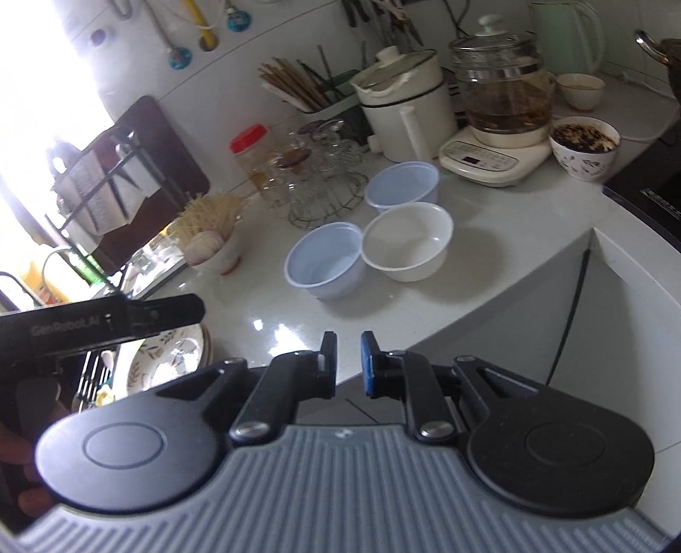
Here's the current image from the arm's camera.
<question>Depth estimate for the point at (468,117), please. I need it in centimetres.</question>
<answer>Around 47.0 cm.</answer>
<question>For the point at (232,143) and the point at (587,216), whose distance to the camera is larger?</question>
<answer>It's the point at (232,143).</answer>
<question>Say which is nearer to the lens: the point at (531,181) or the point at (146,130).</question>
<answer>The point at (531,181) is closer.</answer>
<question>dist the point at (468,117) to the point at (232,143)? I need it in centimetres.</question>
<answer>Straight line: 50.2 cm.</answer>
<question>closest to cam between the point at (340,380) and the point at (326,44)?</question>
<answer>It's the point at (340,380).</answer>
